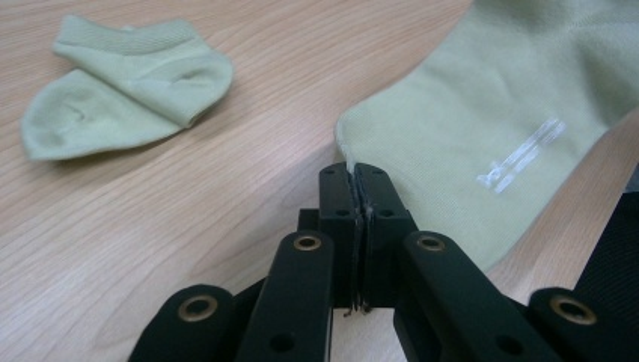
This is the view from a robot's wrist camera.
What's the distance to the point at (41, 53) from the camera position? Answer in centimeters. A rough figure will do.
19

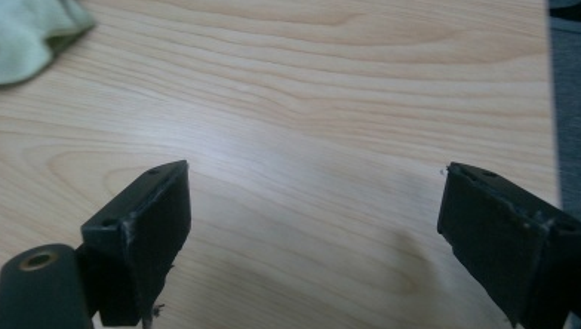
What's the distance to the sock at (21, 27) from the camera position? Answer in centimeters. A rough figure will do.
17

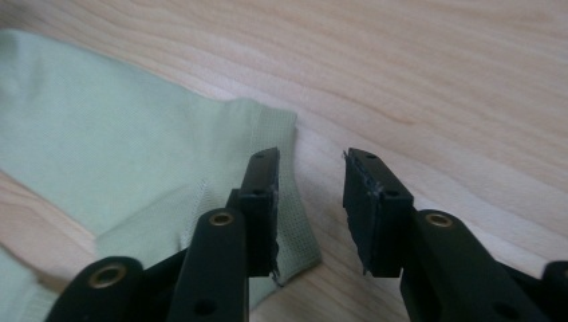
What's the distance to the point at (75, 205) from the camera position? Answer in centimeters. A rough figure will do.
11

